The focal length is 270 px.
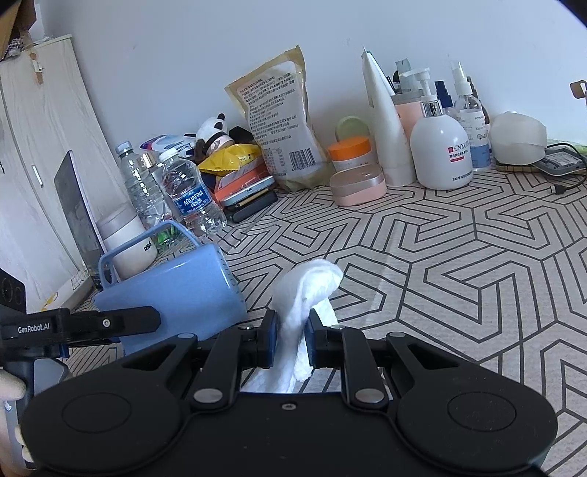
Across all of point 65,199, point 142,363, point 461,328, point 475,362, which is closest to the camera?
point 142,363

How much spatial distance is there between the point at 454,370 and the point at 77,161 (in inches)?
47.83

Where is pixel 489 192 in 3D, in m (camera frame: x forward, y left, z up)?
(0.238, -0.222, 0.069)

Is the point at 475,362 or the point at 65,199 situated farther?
the point at 65,199

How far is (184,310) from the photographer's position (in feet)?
0.614

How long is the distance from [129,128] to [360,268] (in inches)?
37.49

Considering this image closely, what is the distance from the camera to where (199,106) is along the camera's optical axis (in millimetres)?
602

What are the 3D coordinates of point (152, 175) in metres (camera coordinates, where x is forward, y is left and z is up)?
(0.444, 0.253, 0.146)

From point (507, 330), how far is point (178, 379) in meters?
0.168

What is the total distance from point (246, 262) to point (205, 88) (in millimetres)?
515

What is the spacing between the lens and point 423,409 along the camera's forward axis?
4.7cm

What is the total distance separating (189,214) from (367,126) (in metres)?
0.332

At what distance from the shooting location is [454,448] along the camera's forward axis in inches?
1.35

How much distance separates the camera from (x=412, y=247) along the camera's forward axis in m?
0.219

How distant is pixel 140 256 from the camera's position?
1.395 feet

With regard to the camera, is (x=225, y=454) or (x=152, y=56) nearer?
(x=225, y=454)

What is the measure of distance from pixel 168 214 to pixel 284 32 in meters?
0.423

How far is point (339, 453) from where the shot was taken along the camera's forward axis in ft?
0.129

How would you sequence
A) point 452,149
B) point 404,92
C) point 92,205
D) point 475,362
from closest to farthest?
point 475,362
point 452,149
point 404,92
point 92,205

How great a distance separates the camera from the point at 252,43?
0.445 metres

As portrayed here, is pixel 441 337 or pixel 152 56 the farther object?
pixel 152 56

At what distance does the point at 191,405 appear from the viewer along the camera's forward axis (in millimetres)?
50

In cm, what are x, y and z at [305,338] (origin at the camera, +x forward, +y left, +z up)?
(12.0, -0.7, -3.8)
